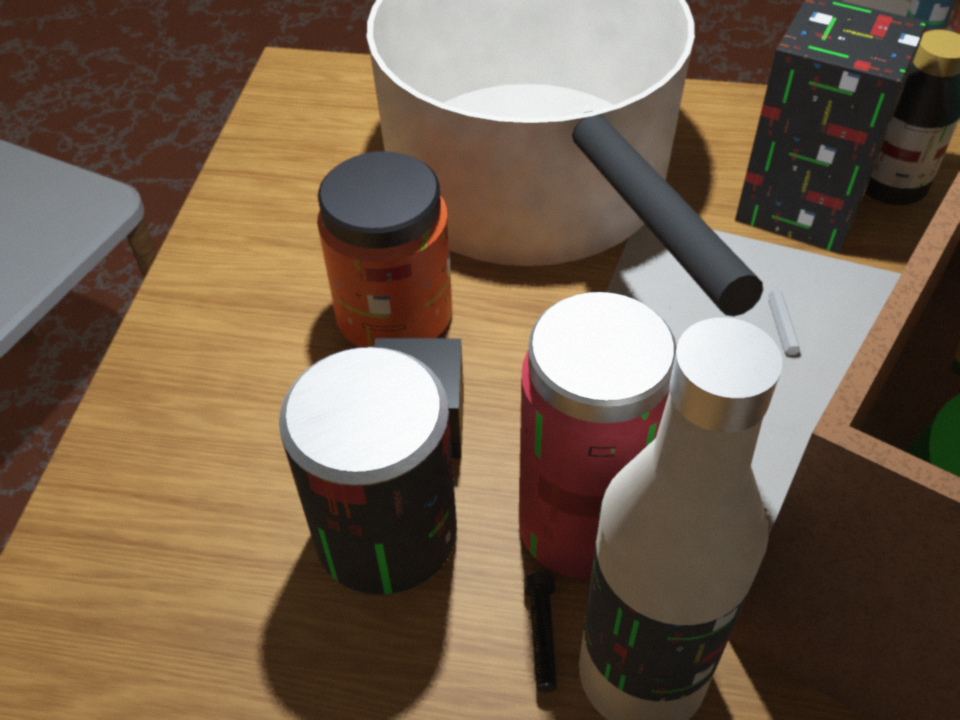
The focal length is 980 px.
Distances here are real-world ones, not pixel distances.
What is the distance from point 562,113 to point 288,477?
0.353 metres

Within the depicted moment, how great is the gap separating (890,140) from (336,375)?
40.9 cm

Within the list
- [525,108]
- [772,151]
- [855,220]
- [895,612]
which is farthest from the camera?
[525,108]

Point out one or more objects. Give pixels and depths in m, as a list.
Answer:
- pot [543,163]: 0.566 m
- box [826,119]: 0.571 m

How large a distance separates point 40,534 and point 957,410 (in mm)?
457

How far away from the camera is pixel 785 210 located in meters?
0.630

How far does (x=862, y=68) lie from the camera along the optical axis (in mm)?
541

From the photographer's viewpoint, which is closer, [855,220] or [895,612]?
[895,612]

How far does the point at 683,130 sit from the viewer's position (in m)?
0.719

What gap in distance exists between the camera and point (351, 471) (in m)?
0.406

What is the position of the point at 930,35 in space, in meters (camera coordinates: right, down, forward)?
(0.276, -0.199, 0.602)

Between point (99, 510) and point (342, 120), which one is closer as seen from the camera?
point (99, 510)

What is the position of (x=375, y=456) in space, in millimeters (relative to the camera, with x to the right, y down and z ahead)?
(-44, 40, 410)

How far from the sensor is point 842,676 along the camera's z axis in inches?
17.12

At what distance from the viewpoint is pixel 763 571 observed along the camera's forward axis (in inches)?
16.36

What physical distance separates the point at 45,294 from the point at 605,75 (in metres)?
0.716

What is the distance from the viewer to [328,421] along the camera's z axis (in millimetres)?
422

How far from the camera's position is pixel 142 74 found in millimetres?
2165
